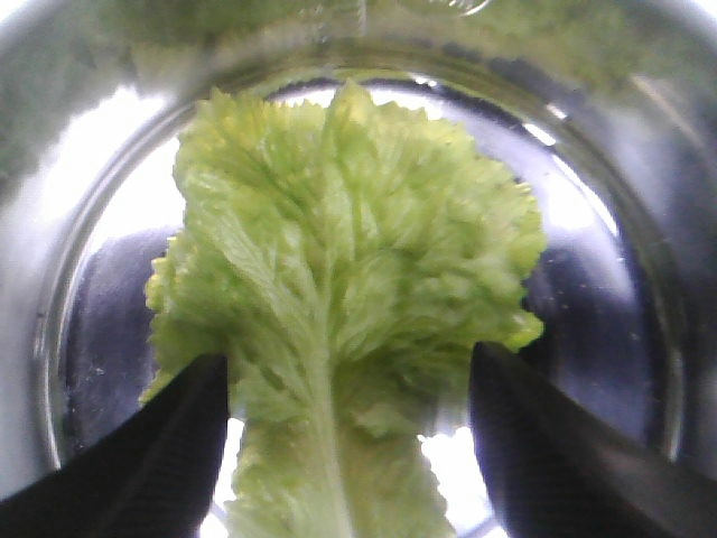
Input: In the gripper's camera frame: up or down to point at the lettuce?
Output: up
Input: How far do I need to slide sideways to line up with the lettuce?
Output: right 0.002 meters
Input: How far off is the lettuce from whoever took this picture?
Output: 0.128 meters
